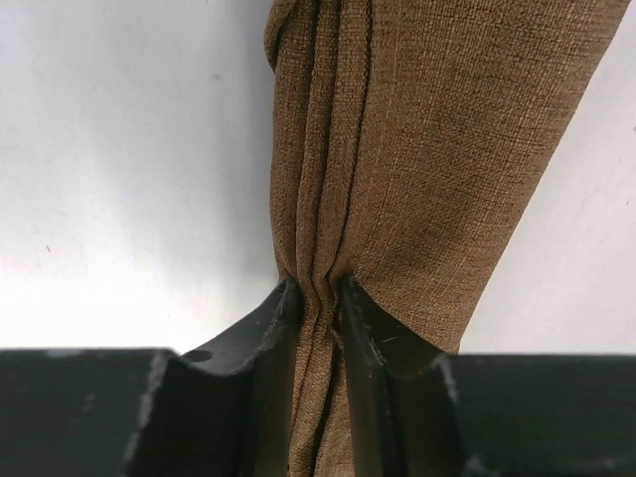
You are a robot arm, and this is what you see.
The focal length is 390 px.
**Not the pixel distance, the real one: how far is the spot at pixel (168, 67) from the spot at pixel (467, 182)? Answer in a sentence.**
The Euclidean distance from the spot at pixel (168, 67) to the spot at pixel (467, 182) measures 103 mm.

**How far would I have to move to get from the spot at pixel (411, 43) to the napkin @ (438, 130) in a straight line? Answer in a sentence. Write 'missing' for anything that's not in the picture.**
In the real scene, the spot at pixel (411, 43) and the napkin @ (438, 130) are separated by 28 mm, point to point.

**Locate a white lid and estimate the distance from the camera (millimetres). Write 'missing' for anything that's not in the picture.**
missing

